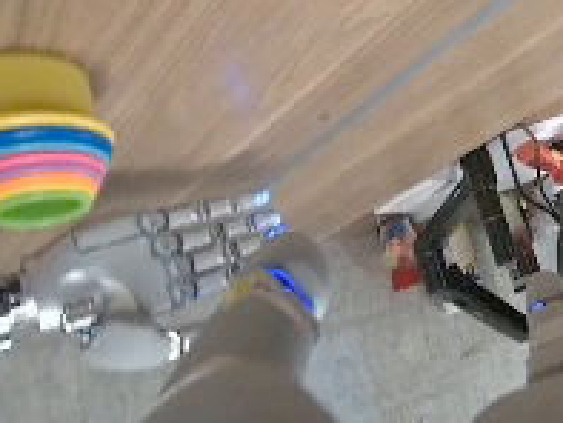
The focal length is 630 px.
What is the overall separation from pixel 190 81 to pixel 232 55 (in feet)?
0.176

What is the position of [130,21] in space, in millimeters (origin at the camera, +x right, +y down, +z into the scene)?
(-90, -116, 478)

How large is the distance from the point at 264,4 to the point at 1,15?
14.6cm

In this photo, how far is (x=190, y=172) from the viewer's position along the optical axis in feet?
2.698

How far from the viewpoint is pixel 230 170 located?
32.98 inches

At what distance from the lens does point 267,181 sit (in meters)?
0.916

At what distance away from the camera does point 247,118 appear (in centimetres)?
67.7

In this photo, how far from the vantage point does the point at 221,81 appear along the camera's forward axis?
0.590 m

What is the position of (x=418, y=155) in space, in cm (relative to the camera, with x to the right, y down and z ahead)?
(19.2, -7.3, 91.2)

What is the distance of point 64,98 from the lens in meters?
0.511

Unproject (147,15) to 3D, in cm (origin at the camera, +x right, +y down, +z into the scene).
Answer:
(-8.0, -11.9, 47.3)

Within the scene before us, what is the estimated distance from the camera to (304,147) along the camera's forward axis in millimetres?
794

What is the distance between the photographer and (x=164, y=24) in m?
0.485

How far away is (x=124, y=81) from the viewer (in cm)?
56.8
